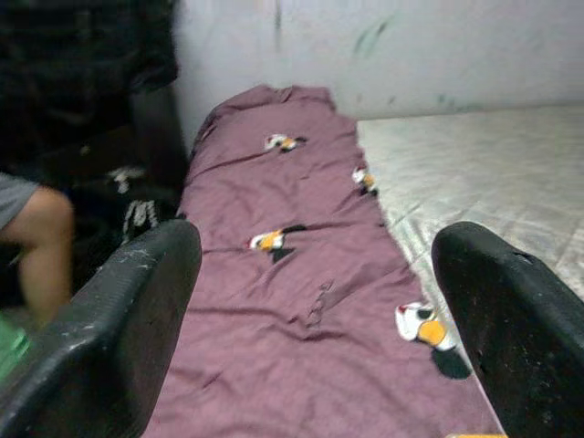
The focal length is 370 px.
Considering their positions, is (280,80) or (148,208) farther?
(280,80)

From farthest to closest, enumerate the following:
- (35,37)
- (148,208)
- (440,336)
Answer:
(148,208) > (35,37) > (440,336)

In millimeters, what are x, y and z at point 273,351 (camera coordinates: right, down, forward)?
(-28, 175, 492)

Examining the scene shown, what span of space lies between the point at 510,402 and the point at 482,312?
0.017 meters

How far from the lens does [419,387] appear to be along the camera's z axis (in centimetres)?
43.2

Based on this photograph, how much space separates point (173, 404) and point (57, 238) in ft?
1.970

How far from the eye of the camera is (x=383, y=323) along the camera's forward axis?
0.516 meters

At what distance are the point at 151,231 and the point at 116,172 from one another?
104.9 centimetres

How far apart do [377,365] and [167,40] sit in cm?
92.1

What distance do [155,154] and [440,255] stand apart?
107.5 centimetres

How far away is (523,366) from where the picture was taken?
0.065 m

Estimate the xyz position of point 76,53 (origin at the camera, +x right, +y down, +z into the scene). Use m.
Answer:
(-0.501, -0.384, 0.844)

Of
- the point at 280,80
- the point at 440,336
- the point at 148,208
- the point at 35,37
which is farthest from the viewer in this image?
the point at 280,80

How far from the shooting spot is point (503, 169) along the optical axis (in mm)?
924

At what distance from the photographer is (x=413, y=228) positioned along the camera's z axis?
0.739m

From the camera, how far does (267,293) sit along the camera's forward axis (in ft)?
1.914

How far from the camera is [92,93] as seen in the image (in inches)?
34.52

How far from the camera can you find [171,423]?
16.73 inches

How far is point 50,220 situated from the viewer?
83.1 centimetres

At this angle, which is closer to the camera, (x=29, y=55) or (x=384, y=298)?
(x=384, y=298)

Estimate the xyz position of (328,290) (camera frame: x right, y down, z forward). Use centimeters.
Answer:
(5.2, 10.7, 56.2)

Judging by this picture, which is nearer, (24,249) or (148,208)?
(24,249)

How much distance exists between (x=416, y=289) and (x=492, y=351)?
522 millimetres
